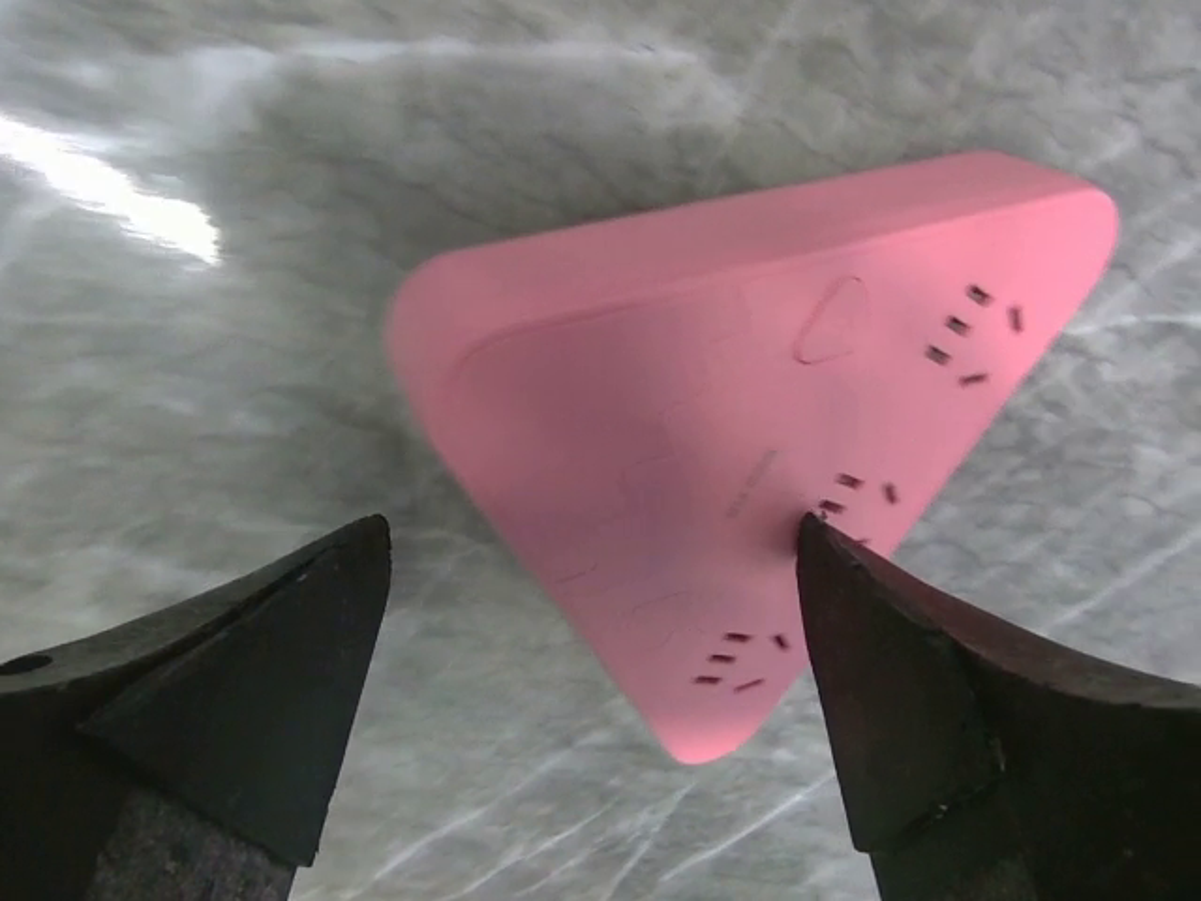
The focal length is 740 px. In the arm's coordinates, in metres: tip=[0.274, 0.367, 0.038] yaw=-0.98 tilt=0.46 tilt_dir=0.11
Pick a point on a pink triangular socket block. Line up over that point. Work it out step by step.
Pink triangular socket block: at (751, 470)
Spot straight below the gripper: (587, 538)
Error right in the picture ~ 0.027 m
Error up in the picture ~ 0.020 m
Picture right, in the arm's axes = (cos(yaw), sin(yaw)) = (cos(-0.98), sin(-0.98)) = (0.557, -0.830)
Picture up, in the arm's axes = (-sin(yaw), cos(yaw)) = (0.830, 0.557)
Move = error right * picture right + error up * picture up = 0.027 * (0.557, -0.830) + 0.020 * (0.830, 0.557) = (0.032, -0.011) m
New position = tip + move = (0.274, 0.367) + (0.032, -0.011) = (0.306, 0.356) m
Distance to move = sqrt(0.032**2 + (-0.011)**2) = 0.034 m
Lined up already (within 0.02 m)? 0.034 >= 0.02, so no
